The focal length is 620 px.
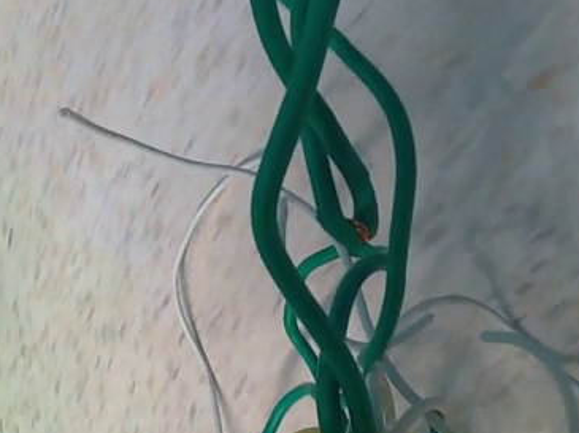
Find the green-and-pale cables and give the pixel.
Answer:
(311,38)

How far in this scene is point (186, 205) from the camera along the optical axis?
0.18 m

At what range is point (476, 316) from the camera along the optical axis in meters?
0.13

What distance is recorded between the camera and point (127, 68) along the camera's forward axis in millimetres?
194

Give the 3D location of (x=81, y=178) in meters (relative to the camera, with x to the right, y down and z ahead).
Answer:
(-0.067, -0.012, 0.211)

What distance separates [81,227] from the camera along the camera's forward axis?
0.700ft

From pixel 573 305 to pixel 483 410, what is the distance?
0.03 m

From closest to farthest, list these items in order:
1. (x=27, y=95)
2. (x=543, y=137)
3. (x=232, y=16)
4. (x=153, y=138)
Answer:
1. (x=543, y=137)
2. (x=232, y=16)
3. (x=153, y=138)
4. (x=27, y=95)

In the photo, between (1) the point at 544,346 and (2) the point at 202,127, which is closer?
(1) the point at 544,346

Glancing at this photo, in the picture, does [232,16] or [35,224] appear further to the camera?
[35,224]

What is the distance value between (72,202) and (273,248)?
15.9cm

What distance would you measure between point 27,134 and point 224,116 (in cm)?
9.2

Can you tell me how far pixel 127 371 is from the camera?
20.5 centimetres

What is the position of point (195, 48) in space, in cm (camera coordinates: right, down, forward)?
(-2.5, -4.6, 17.6)

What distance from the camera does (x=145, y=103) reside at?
0.19 meters

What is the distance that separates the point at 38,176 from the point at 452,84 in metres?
0.15

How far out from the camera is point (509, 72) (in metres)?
0.12

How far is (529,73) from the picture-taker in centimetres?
12.3
